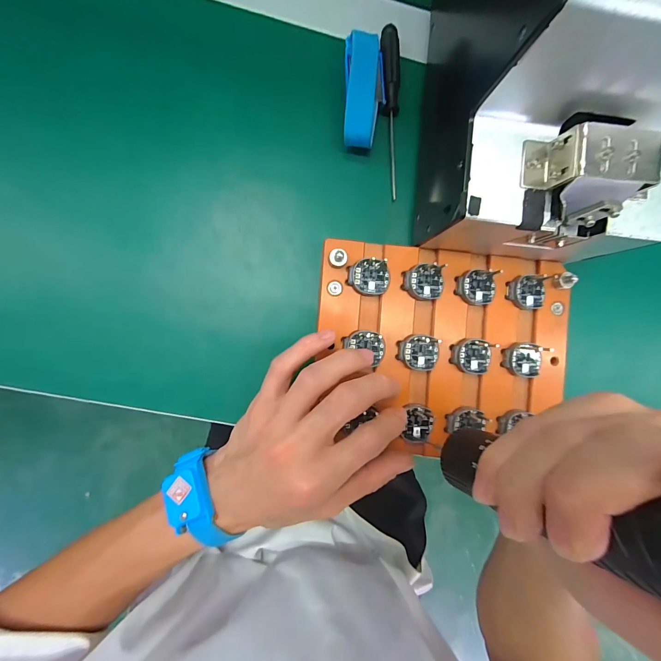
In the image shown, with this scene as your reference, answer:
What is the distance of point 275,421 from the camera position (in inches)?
7.54

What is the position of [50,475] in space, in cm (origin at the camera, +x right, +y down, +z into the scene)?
(-79.0, 40.8, 94.7)

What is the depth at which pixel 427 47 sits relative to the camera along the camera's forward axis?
0.805 ft

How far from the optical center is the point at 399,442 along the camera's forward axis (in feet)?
0.78

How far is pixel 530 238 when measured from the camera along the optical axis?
0.656 ft

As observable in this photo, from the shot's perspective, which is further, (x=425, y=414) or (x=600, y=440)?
(x=425, y=414)

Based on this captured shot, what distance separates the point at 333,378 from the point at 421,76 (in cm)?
23.5

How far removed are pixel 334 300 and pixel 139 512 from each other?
0.21 meters

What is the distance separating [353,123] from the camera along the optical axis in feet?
0.73

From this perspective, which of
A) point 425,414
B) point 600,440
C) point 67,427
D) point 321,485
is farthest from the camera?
point 67,427

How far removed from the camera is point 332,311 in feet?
0.76

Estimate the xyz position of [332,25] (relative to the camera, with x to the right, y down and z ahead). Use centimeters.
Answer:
(0.1, -23.7, 26.1)

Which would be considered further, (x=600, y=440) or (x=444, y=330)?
(x=444, y=330)

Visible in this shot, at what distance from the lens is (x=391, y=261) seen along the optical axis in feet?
0.77

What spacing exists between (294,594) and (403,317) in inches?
9.43

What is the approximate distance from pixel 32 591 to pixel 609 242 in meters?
0.46

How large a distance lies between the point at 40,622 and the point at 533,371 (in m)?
0.38

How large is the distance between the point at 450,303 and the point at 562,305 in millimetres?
88

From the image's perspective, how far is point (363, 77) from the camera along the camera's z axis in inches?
8.63

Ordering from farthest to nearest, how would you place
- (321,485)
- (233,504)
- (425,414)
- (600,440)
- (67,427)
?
1. (67,427)
2. (425,414)
3. (233,504)
4. (321,485)
5. (600,440)

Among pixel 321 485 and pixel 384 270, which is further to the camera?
pixel 384 270

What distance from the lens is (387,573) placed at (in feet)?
1.05

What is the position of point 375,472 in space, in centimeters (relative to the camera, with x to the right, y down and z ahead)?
(2.9, 9.1, 21.5)
